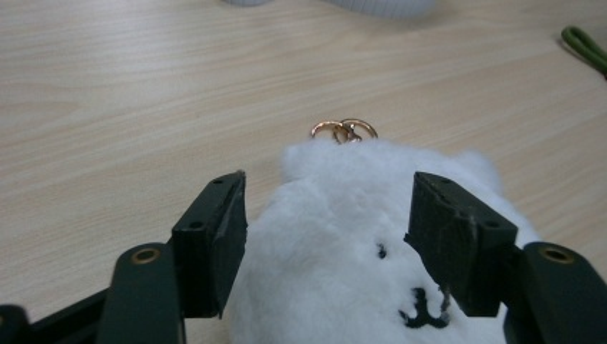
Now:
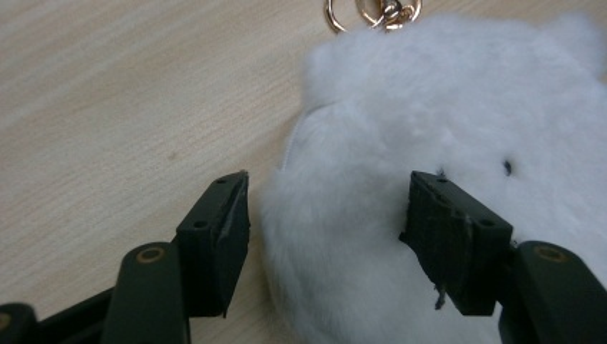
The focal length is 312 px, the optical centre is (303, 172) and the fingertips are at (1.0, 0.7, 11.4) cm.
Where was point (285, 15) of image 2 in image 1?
[281, 137]
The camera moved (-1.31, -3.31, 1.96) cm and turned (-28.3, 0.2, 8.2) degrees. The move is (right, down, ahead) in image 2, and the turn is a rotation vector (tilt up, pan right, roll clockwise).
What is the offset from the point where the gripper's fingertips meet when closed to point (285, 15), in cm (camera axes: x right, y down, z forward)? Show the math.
In image 1: (281, 137)
Lens distortion: small
Without the rotation = (281, 137) rotated by (28.3, -0.2, -8.2) degrees = (257, -39)
Shift in y = -39 − 15 = -54 px
Pixels from centre = -39 − 172 = -211 px
Depth = (focal length × move down − pixels from centre × move ahead) ÷ shift = (312 × (-3.31) − (-211) × 1.96) ÷ (-54) = (-1032.72 − (-413.56)) ÷ (-54) = -619.16 ÷ (-54) = 11.5 cm
Right of the camera = (x − centre x) × depth ÷ focal length = (285 − 303) × 11.5 ÷ 312 = -0.7 cm
Down from the camera = (y − centre y) × depth ÷ focal length = (15 − 172) × 11.5 ÷ 312 = -5.8 cm
Offset = (right, down, depth) − fingertips = (-0.7, -5.8, 11.5) − (1.0, 0.7, 11.4) = (-1.7, -6.5, 0.1) cm
If I closed now, would that point be between the fingertips? no
